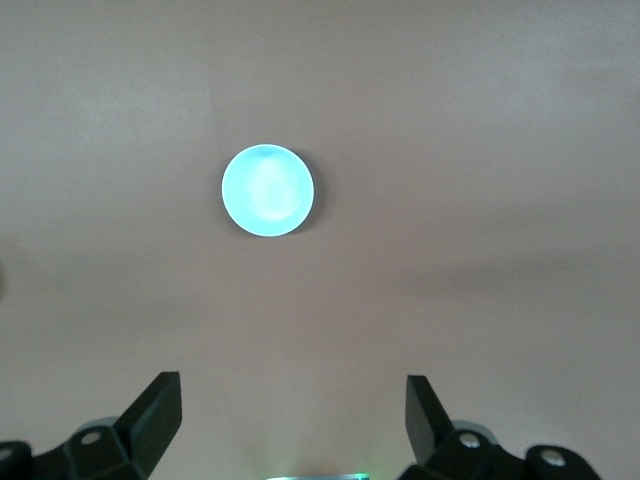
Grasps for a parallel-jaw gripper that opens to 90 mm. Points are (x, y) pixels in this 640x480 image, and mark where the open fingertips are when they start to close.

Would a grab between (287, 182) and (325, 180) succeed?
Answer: Yes

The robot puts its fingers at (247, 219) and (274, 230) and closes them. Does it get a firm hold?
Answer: No

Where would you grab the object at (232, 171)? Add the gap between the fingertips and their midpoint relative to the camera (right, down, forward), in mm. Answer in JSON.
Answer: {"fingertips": [[235, 148], [254, 171]], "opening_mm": 38, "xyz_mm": [-106, -111, 526]}

